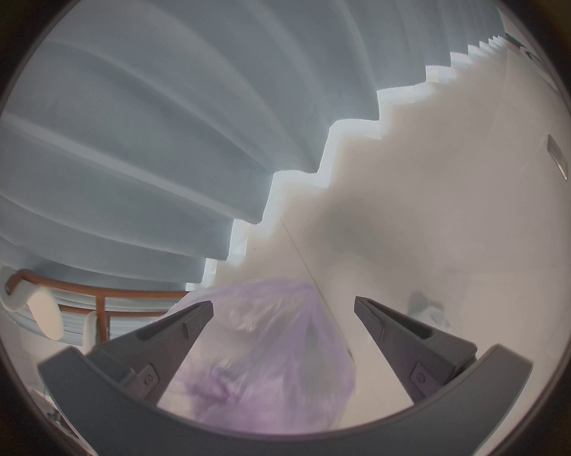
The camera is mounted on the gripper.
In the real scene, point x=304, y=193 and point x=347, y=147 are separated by 16 cm, point to point.
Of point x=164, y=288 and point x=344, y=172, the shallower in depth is point x=344, y=172.
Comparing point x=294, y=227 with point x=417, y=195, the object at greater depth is point x=294, y=227.
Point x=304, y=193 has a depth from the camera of 38 cm.
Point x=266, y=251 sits 41 cm from the camera.
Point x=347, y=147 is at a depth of 33 cm.
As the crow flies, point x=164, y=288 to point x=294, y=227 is 47 cm.
